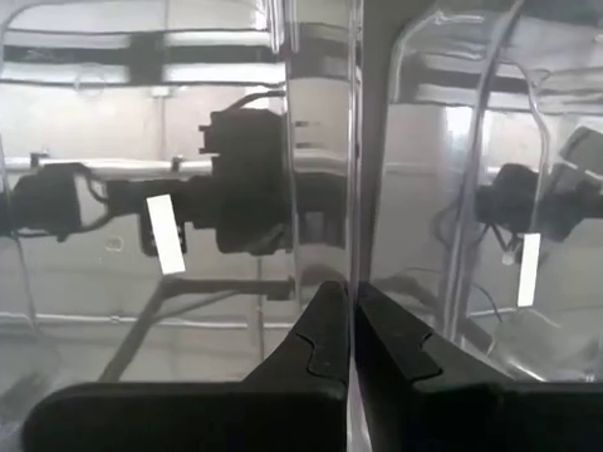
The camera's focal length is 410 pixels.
**Checking: how far is the spot at pixel x=450, y=373 from my camera right now (centimeters)? Number only.**
5.9

**The spot at pixel x=268, y=333 closer than 30 cm to the lens? True or false?**
True.

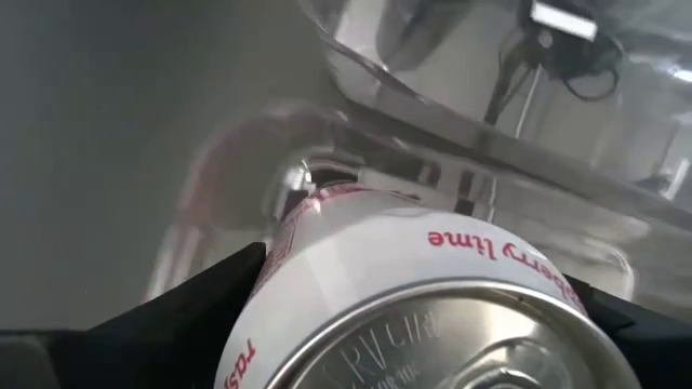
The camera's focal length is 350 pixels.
**Checking: how far is the spot at pixel x=527, y=214 from my camera right now (centimeters)? Number only.**
20.2

**The spot at pixel x=617, y=169 closer than 15 cm to the lens? True or false?**
False.

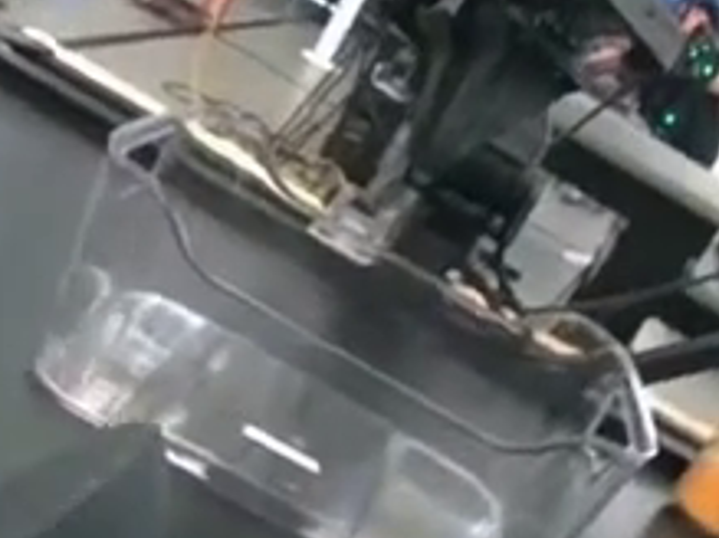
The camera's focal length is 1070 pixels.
**Checking: how far is the spot at pixel x=674, y=31 from my camera right now (centimeters)? Number only.**
45.3

**The spot at pixel x=264, y=332 closer than 90 cm to the lens? True or false?**
True.

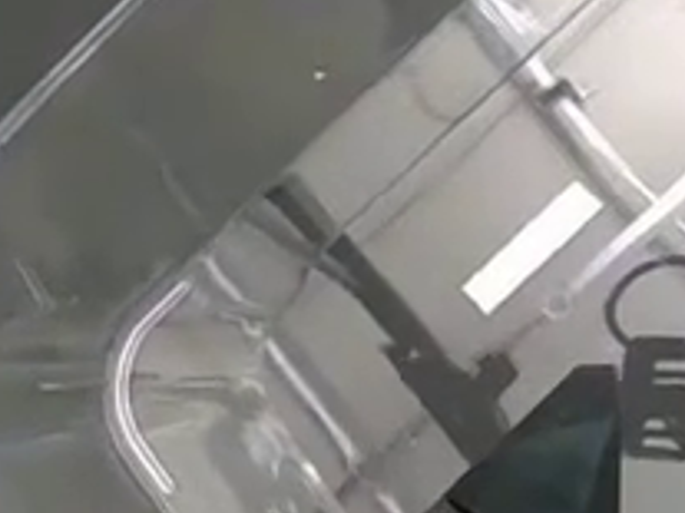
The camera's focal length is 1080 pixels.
**Checking: how far is the spot at pixel x=183, y=1 from my camera right now (centimeters)? Number only.**
31.1

**The spot at pixel x=531, y=137 closer than 20 cm to the lens? True or false?**
False.

